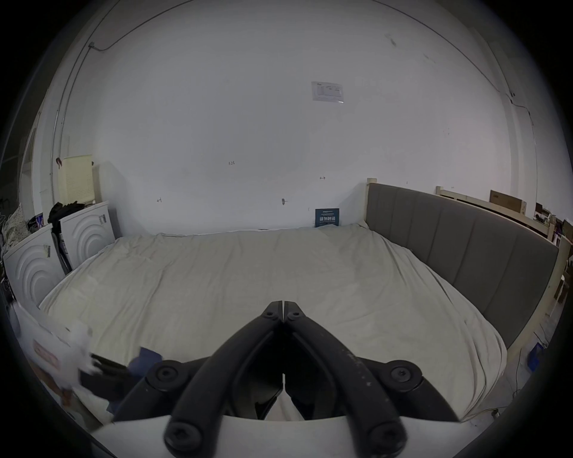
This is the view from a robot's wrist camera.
Seen from the camera, the spot at (x=272, y=180) lies at a depth of 1105 mm.
Ranking the spot at (x=357, y=161) and the spot at (x=298, y=251) by depth, the farther comes out as the spot at (x=357, y=161).
Seen from the camera, the spot at (x=212, y=322) lies at a depth of 395 mm.
Along the camera's viewing axis, the spot at (x=239, y=160) is 1050 mm out.
